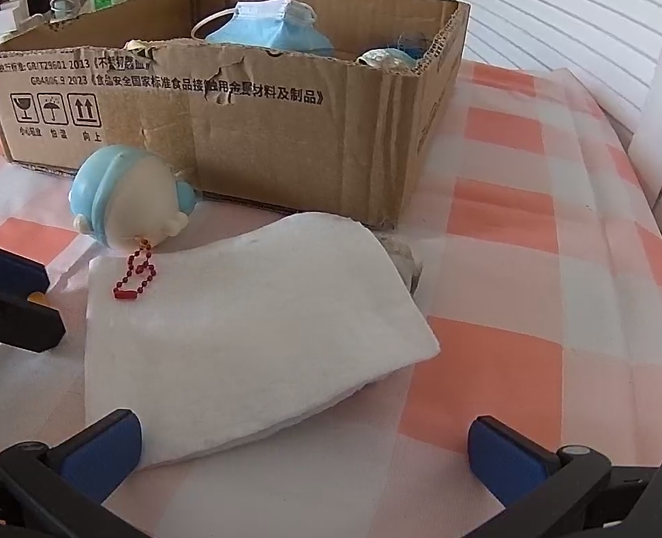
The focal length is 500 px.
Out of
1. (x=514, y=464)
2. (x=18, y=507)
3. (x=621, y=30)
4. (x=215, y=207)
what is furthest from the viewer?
(x=621, y=30)

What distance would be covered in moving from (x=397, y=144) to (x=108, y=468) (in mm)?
157

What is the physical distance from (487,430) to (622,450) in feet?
0.219

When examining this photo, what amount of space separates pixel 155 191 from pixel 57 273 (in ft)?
0.196

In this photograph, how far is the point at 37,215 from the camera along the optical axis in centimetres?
24.0

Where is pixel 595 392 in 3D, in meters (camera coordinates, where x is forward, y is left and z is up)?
(0.166, -0.098, -0.044)

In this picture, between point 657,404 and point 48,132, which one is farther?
point 48,132

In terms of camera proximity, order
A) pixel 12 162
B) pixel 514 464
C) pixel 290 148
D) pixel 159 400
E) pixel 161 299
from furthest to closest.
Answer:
pixel 12 162 > pixel 290 148 > pixel 161 299 > pixel 159 400 > pixel 514 464

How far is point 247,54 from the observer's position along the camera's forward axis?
191 millimetres

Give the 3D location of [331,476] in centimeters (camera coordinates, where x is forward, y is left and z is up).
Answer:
(14.0, 0.0, -6.1)

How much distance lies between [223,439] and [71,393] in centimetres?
6.0

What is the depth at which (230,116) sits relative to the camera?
0.212 meters

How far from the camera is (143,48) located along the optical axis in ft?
0.665

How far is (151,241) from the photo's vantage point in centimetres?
20.4

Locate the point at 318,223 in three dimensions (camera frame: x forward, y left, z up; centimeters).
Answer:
(19.8, 0.5, 1.8)

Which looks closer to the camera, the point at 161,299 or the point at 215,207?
the point at 161,299

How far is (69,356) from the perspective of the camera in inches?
6.67

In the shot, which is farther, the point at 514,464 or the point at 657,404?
the point at 657,404

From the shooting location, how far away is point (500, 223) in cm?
24.4

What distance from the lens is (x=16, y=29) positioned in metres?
0.687

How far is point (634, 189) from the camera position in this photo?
291 mm

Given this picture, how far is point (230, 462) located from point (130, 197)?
0.371 feet
